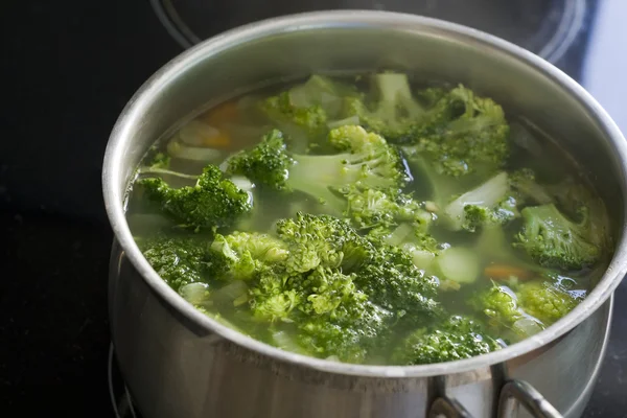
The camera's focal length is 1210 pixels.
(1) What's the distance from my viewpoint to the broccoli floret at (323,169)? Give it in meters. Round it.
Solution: 0.48m from the camera.
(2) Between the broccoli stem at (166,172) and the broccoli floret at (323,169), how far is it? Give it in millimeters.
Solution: Looks like 62mm.
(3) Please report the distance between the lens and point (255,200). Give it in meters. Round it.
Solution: Roughly 0.47m.
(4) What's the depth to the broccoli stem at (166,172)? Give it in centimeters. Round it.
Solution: 48cm or so.
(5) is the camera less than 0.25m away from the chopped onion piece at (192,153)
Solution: Nope
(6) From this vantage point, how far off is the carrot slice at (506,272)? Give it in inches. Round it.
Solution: Approximately 18in.
